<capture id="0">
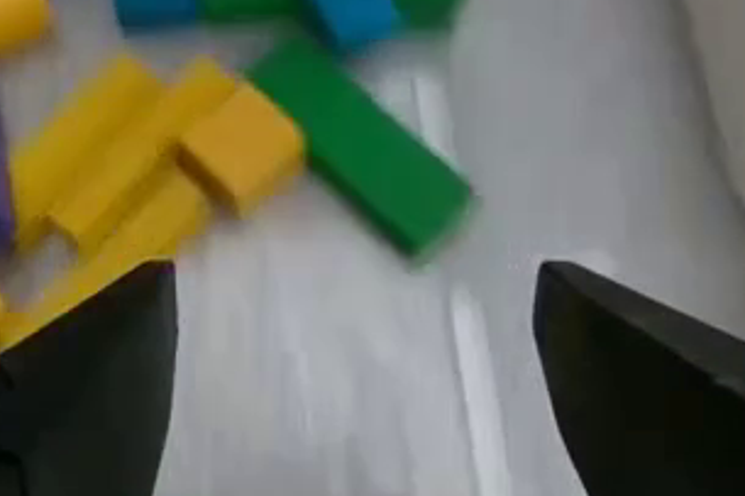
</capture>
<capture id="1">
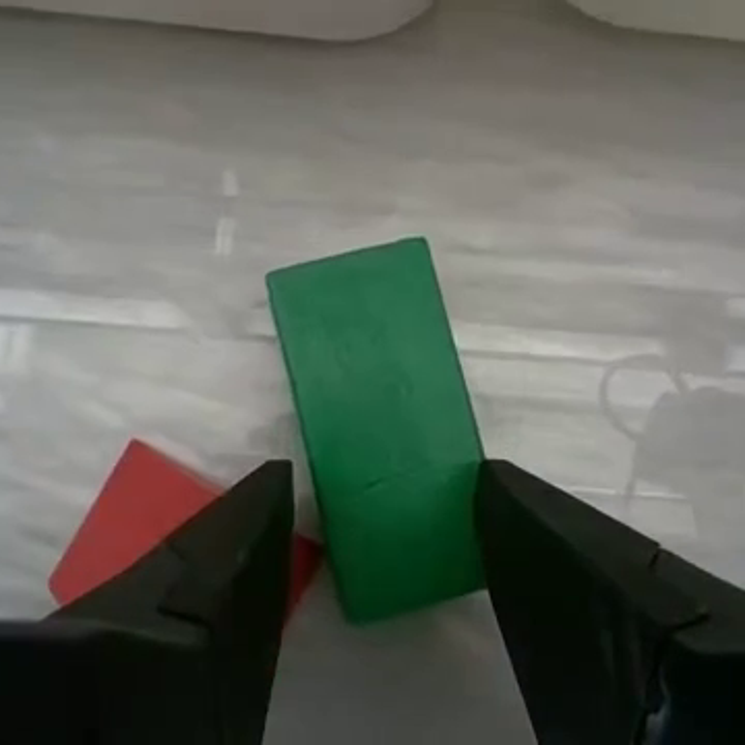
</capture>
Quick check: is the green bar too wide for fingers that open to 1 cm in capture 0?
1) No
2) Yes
2
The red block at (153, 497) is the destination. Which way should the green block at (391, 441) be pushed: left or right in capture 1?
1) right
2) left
2
